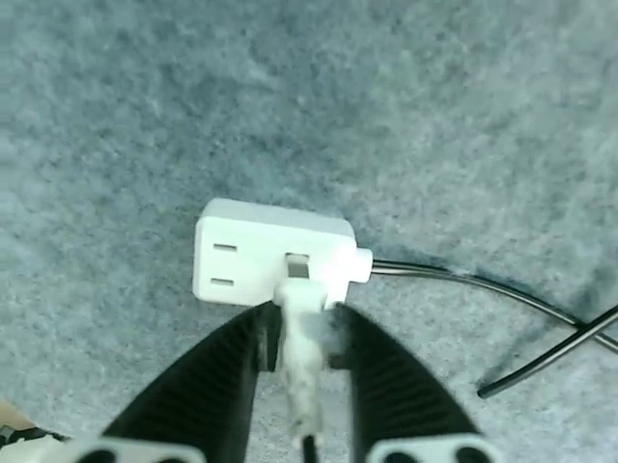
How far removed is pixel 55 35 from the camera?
0.091 m

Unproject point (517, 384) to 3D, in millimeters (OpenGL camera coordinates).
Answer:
(69, -53, -152)

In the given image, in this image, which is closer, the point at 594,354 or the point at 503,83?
the point at 503,83

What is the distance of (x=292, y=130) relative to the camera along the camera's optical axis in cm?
10.1

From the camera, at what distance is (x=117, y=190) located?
111 millimetres

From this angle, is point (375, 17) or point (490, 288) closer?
point (375, 17)

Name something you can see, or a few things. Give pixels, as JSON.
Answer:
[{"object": "plug", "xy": [301, 371]}, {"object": "outlet socket", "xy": [241, 253]}]

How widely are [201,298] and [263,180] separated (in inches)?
1.77

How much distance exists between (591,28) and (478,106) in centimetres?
2.6

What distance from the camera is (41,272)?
0.414 ft

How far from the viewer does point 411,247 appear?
0.120 m

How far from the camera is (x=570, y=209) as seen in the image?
11.3 centimetres

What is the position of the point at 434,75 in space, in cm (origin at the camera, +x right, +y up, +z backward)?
(2.5, 3.4, -9.4)

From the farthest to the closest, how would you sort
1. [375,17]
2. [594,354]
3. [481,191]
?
[594,354]
[481,191]
[375,17]

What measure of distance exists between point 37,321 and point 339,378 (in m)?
0.098

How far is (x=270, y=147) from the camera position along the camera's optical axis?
10.4cm

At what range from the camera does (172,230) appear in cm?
11.8

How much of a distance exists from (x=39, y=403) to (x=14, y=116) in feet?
0.363
